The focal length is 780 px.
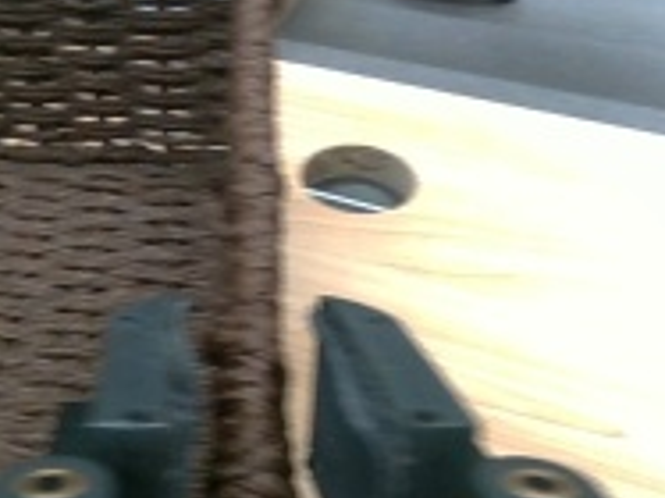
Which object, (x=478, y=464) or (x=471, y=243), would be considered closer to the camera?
(x=478, y=464)

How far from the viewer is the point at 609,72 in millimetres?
1661

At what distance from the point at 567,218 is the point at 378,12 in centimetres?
155.2

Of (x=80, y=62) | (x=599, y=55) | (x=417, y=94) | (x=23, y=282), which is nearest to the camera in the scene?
(x=23, y=282)

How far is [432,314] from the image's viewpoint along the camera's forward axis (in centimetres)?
28.9

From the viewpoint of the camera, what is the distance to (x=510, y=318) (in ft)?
0.95

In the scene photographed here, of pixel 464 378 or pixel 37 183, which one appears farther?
pixel 37 183

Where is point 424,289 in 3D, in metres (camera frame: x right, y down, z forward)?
(0.033, 0.016, 0.298)

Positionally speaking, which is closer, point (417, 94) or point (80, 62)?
point (80, 62)

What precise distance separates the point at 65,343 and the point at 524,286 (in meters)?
0.17

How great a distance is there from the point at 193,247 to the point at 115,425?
212 millimetres

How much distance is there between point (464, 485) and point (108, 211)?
24.2cm

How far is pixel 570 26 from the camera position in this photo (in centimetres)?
179.6

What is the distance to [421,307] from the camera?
0.29m

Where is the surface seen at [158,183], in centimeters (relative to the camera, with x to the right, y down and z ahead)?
(-7.0, -2.7, 30.8)

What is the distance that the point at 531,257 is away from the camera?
31.8 centimetres

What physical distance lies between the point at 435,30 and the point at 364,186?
58.35 inches

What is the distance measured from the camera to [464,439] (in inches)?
3.03

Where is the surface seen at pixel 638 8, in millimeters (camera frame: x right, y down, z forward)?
(645, -515, 1880)

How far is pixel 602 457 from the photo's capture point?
0.819 ft

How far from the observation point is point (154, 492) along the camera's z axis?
0.239ft

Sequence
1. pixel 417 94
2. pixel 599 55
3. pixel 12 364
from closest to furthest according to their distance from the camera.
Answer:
pixel 12 364, pixel 417 94, pixel 599 55

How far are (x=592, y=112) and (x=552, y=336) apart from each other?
4.413 ft
